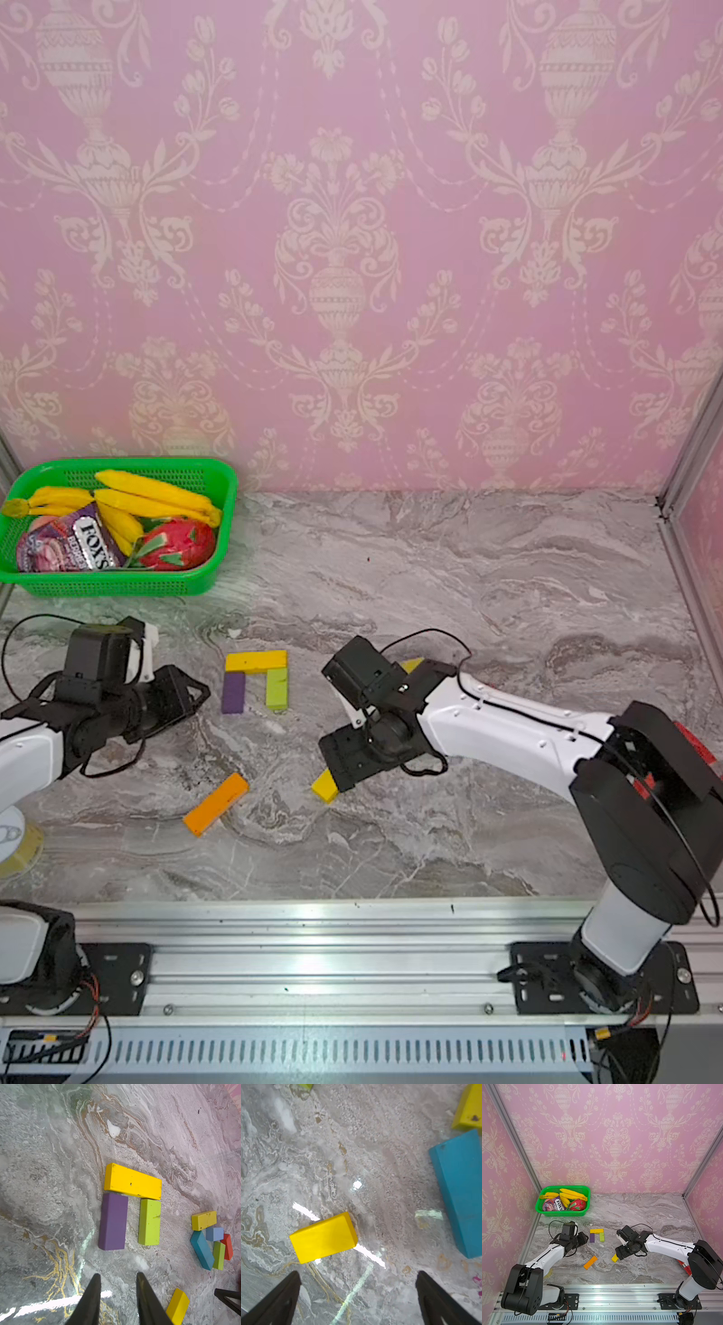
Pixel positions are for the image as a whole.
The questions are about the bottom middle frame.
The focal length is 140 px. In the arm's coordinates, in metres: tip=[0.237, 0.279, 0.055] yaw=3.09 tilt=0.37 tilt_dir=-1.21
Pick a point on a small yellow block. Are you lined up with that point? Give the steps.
Small yellow block: pixel (324, 1237)
Spot straight below the gripper: (363, 1249)
Error right in the picture ≈ -0.036 m
Error up in the picture ≈ 0.015 m
Picture right, in the arm's axes = (cos(yaw), sin(yaw)) = (cos(3.09), sin(3.09)) = (-0.999, 0.052)
Picture up, in the arm's axes = (-sin(yaw), cos(yaw)) = (-0.052, -0.999)
Move = error right × picture right + error up × picture up = -0.036 × (-0.999, 0.052) + 0.015 × (-0.052, -0.999) = (0.035, -0.017) m
Goal = tip + move = (0.237, 0.279) + (0.035, -0.017) = (0.272, 0.262) m
Distance to move = √(0.035² + (-0.017)²) = 0.039 m
Lined up (within 0.02 m)? 0.039 ≥ 0.02, so no
